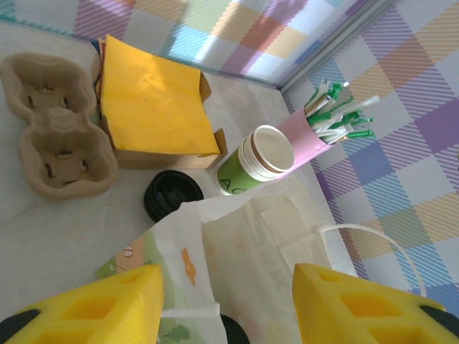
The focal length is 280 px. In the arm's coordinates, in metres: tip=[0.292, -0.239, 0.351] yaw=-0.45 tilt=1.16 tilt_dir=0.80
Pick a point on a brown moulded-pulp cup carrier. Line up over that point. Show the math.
Brown moulded-pulp cup carrier: pixel (69, 161)
Spot straight below the gripper: (57, 340)
Error right in the image ≈ -0.052 m (as if seen from straight overhead; perspective puts the point's pixel right of the landing spot)
Error up in the image ≈ 0.211 m
Image right, in the arm's axes = (cos(yaw), sin(yaw)) = (cos(-0.45), sin(-0.45)) = (0.900, -0.435)
Image up, in the arm's axes = (-sin(yaw), cos(yaw)) = (0.435, 0.900)
Move = error right × image right + error up × image up = -0.052 × (0.900, -0.435) + 0.211 × (0.435, 0.900) = (0.045, 0.213) m
Target = tip + move = (0.292, -0.239) + (0.045, 0.213) = (0.337, -0.026) m
Distance to move = √(0.045² + 0.213²) = 0.218 m
Already lined up (within 0.02 m)? 0.218 ≥ 0.02, so no
